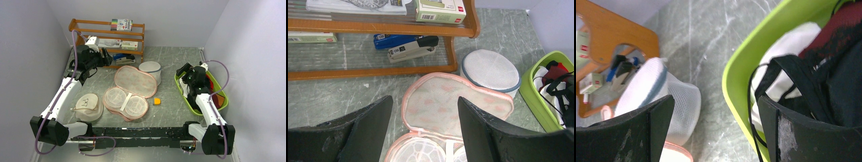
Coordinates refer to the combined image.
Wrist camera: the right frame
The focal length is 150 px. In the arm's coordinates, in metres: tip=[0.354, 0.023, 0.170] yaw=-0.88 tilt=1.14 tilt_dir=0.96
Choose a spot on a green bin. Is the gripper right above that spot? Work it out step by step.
Green bin: pixel (745, 61)
Going straight down, the gripper lands at: (749, 102)
Error right in the picture ~ -0.003 m
Error up in the picture ~ 0.067 m
Picture right, in the arm's axes = (cos(yaw), sin(yaw)) = (cos(-0.88), sin(-0.88)) = (0.637, -0.771)
Picture up, in the arm's axes = (-sin(yaw), cos(yaw)) = (0.771, 0.637)
Move = error right * picture right + error up * picture up = -0.003 * (0.637, -0.771) + 0.067 * (0.771, 0.637) = (0.050, 0.045) m
Target = tip + move = (0.354, 0.023) + (0.050, 0.045) = (0.404, 0.068) m
Distance to move = sqrt(0.050**2 + 0.045**2) = 0.067 m
Lined up (within 0.02 m)? 0.067 >= 0.02, so no
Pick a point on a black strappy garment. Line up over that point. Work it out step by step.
Black strappy garment: pixel (839, 74)
Going straight down, the gripper lands at: (749, 102)
Error right in the picture ~ 0.113 m
Error up in the picture ~ 0.025 m
Picture right, in the arm's axes = (cos(yaw), sin(yaw)) = (cos(-0.88), sin(-0.88)) = (0.637, -0.771)
Picture up, in the arm's axes = (-sin(yaw), cos(yaw)) = (0.771, 0.637)
Move = error right * picture right + error up * picture up = 0.113 * (0.637, -0.771) + 0.025 * (0.771, 0.637) = (0.091, -0.071) m
Target = tip + move = (0.354, 0.023) + (0.091, -0.071) = (0.445, -0.048) m
Distance to move = sqrt(0.091**2 + (-0.071)**2) = 0.115 m
Lined up to begin with (within 0.02 m)? 0.115 >= 0.02, so no
